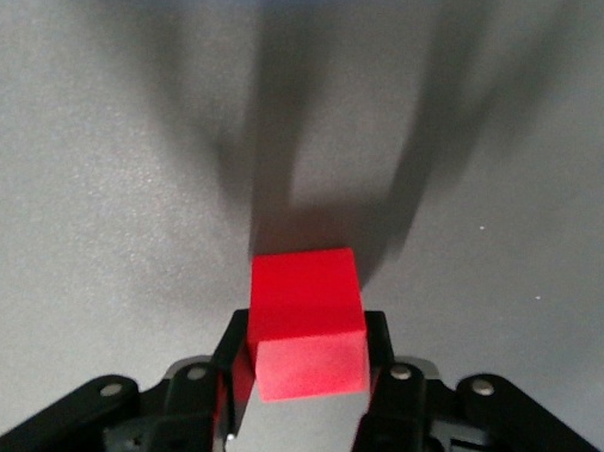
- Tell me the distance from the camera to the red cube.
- Maybe 135 millimeters.
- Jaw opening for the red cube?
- Probably around 34 millimeters.
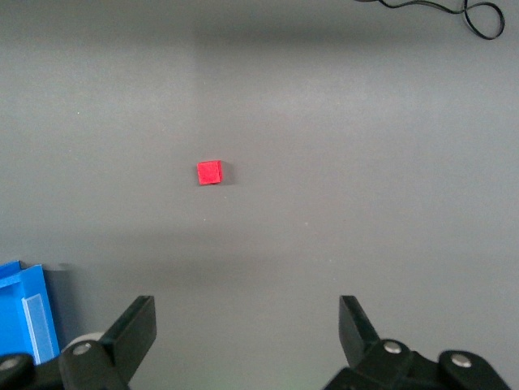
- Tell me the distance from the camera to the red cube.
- Maybe 547 millimeters.
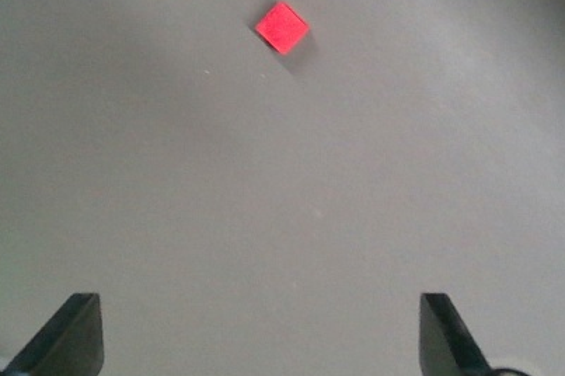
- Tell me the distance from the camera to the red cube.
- Maybe 526 millimeters.
